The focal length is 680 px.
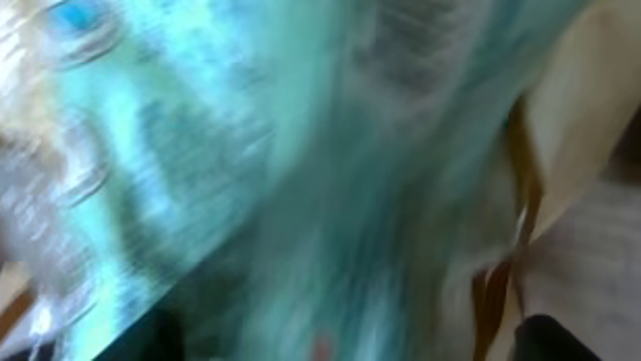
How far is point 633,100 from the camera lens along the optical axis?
0.095 meters

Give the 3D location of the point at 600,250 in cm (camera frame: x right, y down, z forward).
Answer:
(4.8, 1.2, 11.4)

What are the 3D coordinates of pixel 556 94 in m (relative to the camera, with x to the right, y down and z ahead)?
(0.035, -0.013, 0.096)

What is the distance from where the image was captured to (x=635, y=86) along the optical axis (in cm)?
9.3

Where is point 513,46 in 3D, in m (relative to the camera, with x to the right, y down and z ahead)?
(0.026, -0.018, 0.086)

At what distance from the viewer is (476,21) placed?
8.3 cm

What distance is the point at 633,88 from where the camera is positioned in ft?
0.307

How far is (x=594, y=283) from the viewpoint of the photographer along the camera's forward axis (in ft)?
0.389

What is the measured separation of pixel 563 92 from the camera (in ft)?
0.313

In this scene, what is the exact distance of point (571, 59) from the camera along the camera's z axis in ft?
0.303

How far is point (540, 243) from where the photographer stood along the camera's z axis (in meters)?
0.121

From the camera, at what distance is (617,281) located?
115 millimetres
